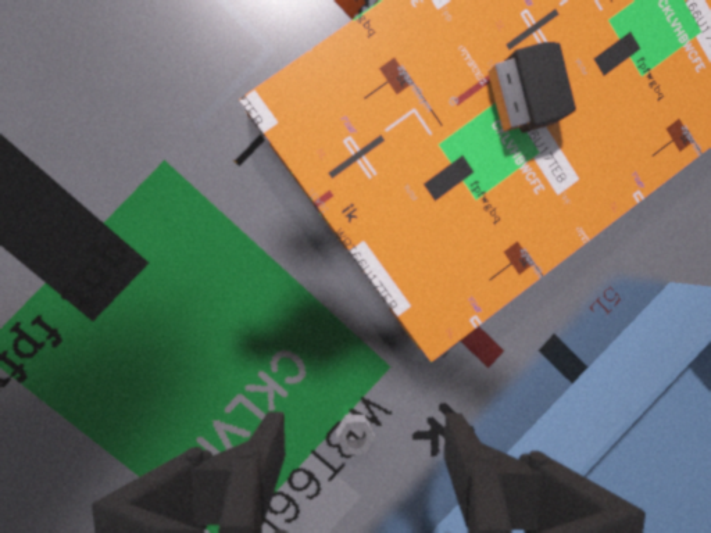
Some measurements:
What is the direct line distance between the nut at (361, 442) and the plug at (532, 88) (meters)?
Around 0.180 m.
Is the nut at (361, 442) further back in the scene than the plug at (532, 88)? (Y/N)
Y.
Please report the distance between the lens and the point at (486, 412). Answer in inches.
Around 8.2 in.
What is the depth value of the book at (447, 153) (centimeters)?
Around 17.6 cm.
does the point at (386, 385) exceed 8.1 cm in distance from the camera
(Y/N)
Y.
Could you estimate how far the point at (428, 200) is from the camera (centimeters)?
Around 17.6 cm.
